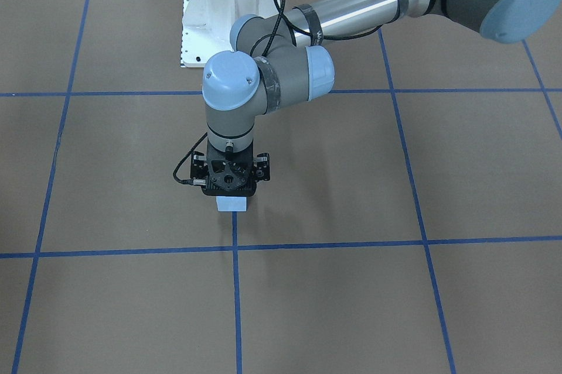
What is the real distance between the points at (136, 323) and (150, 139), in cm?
41.0
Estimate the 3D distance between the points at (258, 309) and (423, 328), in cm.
32.2
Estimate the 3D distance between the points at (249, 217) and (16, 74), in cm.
67.8
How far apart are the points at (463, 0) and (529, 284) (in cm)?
57.5
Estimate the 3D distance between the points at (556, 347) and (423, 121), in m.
0.549
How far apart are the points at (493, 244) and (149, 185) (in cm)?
75.1
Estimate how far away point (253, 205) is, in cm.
87.7
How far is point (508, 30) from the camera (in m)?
0.642
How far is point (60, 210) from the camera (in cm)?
84.7
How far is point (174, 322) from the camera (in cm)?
77.2
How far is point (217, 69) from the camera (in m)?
0.530
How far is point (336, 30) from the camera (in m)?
0.692
